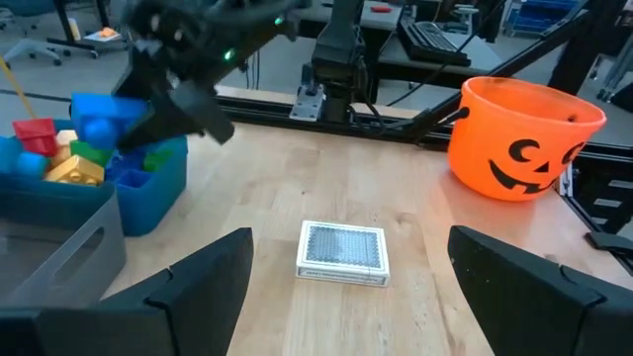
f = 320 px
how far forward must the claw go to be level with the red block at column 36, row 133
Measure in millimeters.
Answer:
about 231 millimeters
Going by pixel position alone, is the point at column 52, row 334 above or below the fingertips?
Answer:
below
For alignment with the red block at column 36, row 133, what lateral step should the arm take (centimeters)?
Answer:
left: 30.7 centimeters
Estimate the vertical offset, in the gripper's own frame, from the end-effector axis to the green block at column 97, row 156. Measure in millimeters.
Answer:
down: 37 millimeters
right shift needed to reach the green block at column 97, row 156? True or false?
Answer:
false
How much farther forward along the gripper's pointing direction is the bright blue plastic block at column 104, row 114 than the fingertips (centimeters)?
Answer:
about 20.8 centimeters
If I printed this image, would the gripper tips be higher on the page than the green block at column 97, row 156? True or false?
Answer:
false
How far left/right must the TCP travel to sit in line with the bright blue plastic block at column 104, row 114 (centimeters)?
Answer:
left: 21.5 centimeters
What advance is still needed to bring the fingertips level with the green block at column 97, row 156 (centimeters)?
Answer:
about 23.4 centimeters
